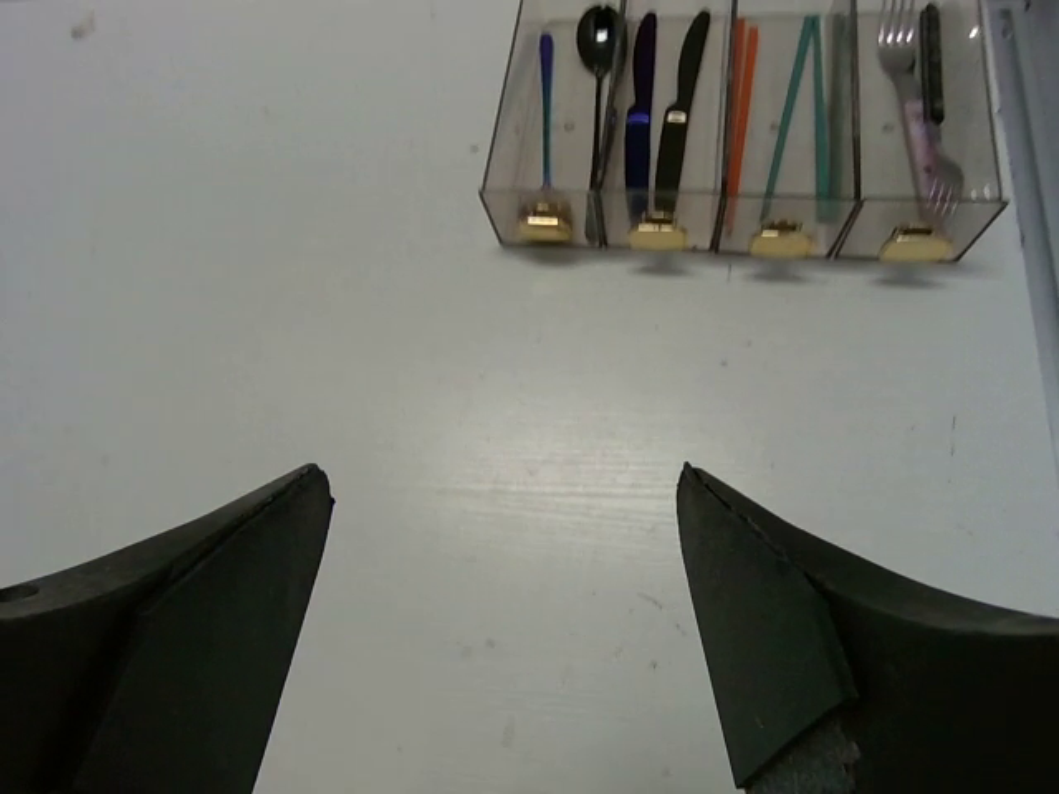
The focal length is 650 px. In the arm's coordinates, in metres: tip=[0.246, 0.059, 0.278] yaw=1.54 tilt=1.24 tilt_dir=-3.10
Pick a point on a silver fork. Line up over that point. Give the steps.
Silver fork: at (935, 172)
Spot straight below the gripper: (599, 582)
Gap right in the image ≈ 0.241 m
Gap up in the image ≈ 0.274 m
Image right, in the arm's axes = (cos(yaw), sin(yaw)) = (cos(1.54), sin(1.54)) = (0.031, 1.000)
Image up, in the arm's axes = (-sin(yaw), cos(yaw)) = (-1.000, 0.031)
Move = gap right × image right + gap up × image up = 0.241 × (0.031, 1.000) + 0.274 × (-1.000, 0.031) = (-0.267, 0.249) m
Target = tip + move = (0.246, 0.059) + (-0.267, 0.249) = (-0.021, 0.308) m
Length of the move = √((-0.267)² + 0.249²) = 0.365 m
Lined up already (within 0.02 m)? 0.365 ≥ 0.02, so no
